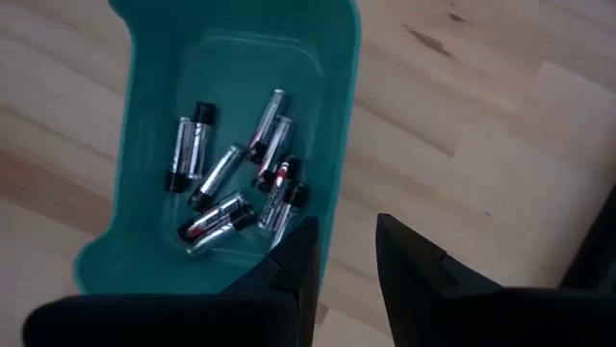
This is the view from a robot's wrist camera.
The nearer to the camera, of point (7,254) and point (405,322), is point (405,322).
The distance from the camera to point (370,110) is 7.2 inches.
Point (256,156) appears at a camera distance of 6.8 inches.
